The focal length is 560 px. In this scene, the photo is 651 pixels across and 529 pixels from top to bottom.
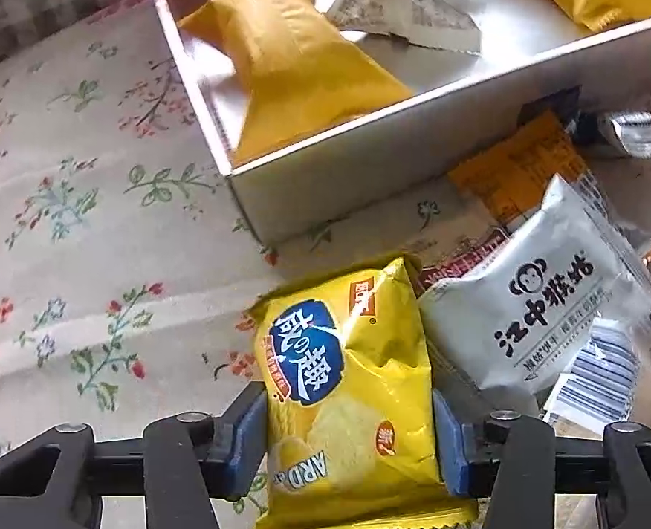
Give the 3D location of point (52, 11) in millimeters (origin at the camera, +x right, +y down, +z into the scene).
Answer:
(-177, -161, 299)

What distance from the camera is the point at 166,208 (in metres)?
0.228

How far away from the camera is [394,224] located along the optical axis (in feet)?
0.692

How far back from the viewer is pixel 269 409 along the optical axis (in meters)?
0.139

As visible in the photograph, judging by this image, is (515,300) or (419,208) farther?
(419,208)

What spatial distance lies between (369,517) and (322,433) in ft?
0.079

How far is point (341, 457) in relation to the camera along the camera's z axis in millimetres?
128

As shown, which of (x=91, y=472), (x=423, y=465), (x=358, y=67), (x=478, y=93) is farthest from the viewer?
(x=358, y=67)

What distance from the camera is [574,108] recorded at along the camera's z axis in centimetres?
20.6

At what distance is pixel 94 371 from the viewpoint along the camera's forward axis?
196mm

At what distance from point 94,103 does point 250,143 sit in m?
0.124

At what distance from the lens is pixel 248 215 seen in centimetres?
19.0

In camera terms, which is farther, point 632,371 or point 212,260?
point 212,260

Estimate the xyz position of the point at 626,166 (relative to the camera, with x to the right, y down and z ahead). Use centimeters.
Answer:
(12.4, -4.1, 20.4)

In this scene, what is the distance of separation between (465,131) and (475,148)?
0.014m

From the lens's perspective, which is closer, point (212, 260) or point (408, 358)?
point (408, 358)

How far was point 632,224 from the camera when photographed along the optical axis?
185mm

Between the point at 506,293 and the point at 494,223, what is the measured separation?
5.3 cm

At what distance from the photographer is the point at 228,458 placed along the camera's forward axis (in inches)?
3.87

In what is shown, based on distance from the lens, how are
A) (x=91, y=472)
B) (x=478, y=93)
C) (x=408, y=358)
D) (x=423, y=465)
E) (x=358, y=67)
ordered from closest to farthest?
(x=91, y=472), (x=423, y=465), (x=408, y=358), (x=478, y=93), (x=358, y=67)

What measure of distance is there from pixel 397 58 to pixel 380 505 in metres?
0.199

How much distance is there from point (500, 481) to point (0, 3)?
0.371 m

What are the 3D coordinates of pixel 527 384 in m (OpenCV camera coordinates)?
(0.059, 0.035, 0.153)
